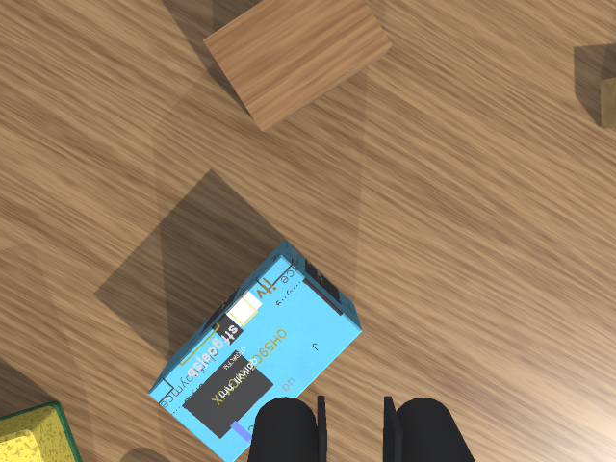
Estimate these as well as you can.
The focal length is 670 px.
Operator: Please tell me the depth of the box at column 256, row 350 as seen from the camera.
Robot: About 27.6 centimeters
Operator: How much extra depth does the spot at pixel column 558, row 180 have over the block at column 295, row 53?
Robot: About 4.2 centimeters
Operator: From the camera, how far is the spot at pixel column 343, row 367?
Robot: About 32.7 centimeters
